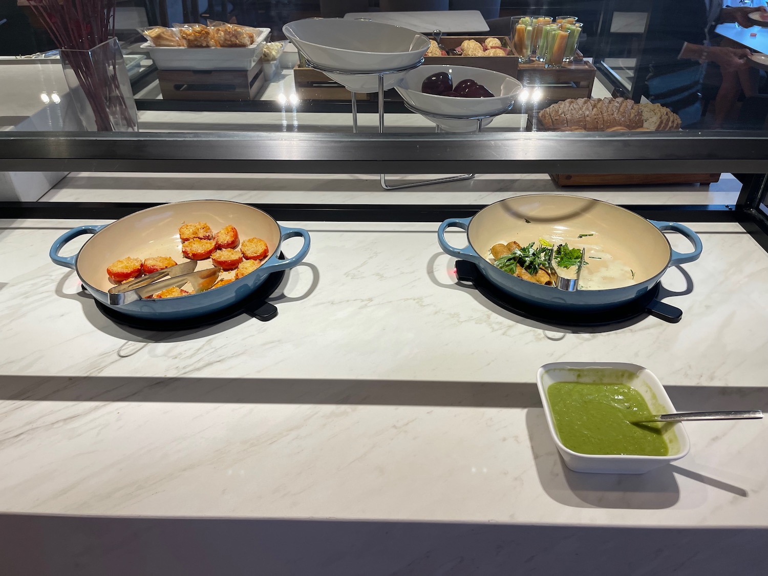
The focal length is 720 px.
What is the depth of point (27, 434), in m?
1.20
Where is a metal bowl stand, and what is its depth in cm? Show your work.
Pixel: (408, 107)
Endpoints: (305, 58), (474, 174)
Apparent size = √((474 − 305)² + (174 − 58)²) = 205 px
Actual size ≈ 35.7 cm
Depth = focal length × actual size / apparent size = 720 × 35.7 / 205 = 125.4 cm
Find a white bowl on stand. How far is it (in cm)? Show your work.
Pixel: (358, 49)
Endpoints: (285, 35), (421, 58)
Apparent size = √((421 − 285)² + (58 − 35)²) = 138 px
Actual size ≈ 22.6 cm
Depth = focal length × actual size / apparent size = 720 × 22.6 / 138 = 117.9 cm
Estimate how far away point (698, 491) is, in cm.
111.7
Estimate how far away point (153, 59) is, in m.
1.29
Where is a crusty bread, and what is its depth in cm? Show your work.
Pixel: (606, 115)
Endpoints: (539, 113), (679, 118)
Apparent size = √((679 − 539)² + (118 − 113)²) = 140 px
Actual size ≈ 23.7 cm
Depth = focal length × actual size / apparent size = 720 × 23.7 / 140 = 121.9 cm
